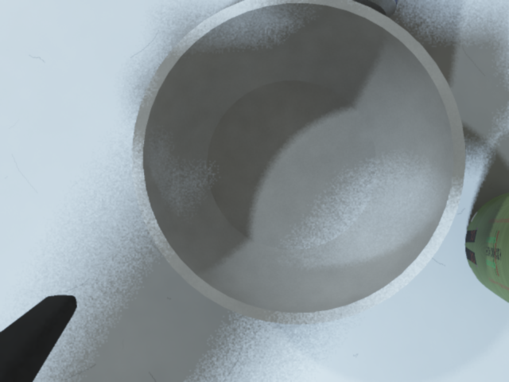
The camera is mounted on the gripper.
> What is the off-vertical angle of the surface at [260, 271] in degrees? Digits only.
31
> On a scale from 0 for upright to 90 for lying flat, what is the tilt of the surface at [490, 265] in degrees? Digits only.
3
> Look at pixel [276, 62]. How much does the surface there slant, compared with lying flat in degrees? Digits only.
54
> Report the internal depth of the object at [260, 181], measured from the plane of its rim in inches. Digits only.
2.0
